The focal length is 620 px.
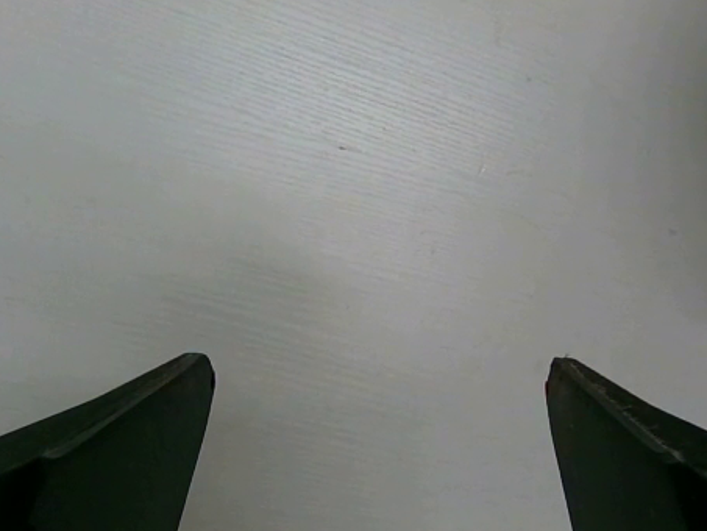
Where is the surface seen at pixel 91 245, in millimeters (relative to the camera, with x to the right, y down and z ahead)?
(-131, -9, 316)

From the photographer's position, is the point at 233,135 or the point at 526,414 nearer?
the point at 233,135

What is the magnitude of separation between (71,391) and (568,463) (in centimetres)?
27.0

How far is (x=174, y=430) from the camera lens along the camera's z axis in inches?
5.06

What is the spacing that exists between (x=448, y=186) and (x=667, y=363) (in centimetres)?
18.3

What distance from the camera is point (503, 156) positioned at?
35.1cm

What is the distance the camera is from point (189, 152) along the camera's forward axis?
1.059 ft

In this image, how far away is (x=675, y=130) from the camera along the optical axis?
1.213 feet

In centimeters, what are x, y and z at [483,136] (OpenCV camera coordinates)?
(7.4, -7.3, 34.9)

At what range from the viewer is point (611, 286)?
14.40 inches

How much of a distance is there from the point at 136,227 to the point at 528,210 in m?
0.21

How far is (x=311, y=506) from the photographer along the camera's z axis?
1.113 feet

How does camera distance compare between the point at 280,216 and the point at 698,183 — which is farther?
the point at 698,183

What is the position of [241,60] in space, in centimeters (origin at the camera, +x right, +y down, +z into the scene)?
(-5.7, -10.5, 32.6)

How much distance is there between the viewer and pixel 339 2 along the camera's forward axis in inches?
13.12

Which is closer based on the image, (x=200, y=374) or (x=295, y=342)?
(x=200, y=374)

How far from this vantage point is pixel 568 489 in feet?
0.41

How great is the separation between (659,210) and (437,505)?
226mm

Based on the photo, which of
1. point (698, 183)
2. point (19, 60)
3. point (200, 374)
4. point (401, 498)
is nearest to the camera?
point (200, 374)

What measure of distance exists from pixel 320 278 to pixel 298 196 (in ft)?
0.15

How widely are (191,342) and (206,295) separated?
26mm

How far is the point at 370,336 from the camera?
0.34 m

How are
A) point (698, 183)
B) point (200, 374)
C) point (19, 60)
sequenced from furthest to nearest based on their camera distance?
point (698, 183), point (19, 60), point (200, 374)
